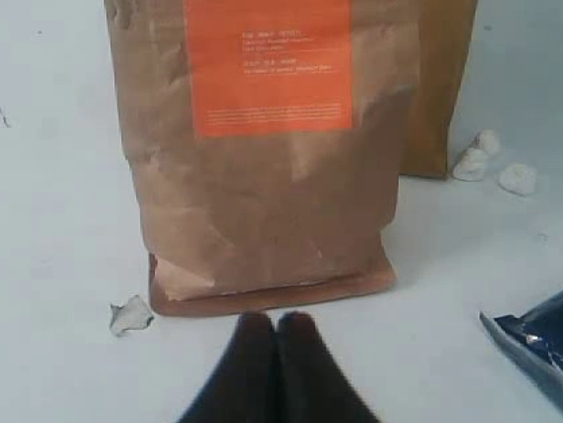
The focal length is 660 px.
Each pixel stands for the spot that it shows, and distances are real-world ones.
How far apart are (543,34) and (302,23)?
38.2 cm

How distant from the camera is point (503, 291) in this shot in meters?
0.343

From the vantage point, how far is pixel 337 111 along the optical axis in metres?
0.276

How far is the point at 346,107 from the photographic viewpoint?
27.6 cm

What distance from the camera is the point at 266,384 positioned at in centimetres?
9.1

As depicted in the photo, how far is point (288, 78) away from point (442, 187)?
0.565 ft

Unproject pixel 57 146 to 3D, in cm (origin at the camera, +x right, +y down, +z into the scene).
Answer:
(-14.7, -4.3, 43.2)

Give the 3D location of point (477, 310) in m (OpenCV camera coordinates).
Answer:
(0.096, 0.048, 0.332)

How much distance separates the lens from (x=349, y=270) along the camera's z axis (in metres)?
0.331

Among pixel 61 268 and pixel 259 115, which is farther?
pixel 61 268

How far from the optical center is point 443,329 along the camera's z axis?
32.3 cm

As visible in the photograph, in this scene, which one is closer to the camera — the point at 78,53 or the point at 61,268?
the point at 61,268

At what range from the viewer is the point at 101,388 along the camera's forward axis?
294mm

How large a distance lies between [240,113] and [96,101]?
237 millimetres

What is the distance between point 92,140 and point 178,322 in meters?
0.171

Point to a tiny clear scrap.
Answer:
[129, 317]

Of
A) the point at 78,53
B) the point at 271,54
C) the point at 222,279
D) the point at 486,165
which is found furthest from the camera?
the point at 78,53

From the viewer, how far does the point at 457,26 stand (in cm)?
35.1
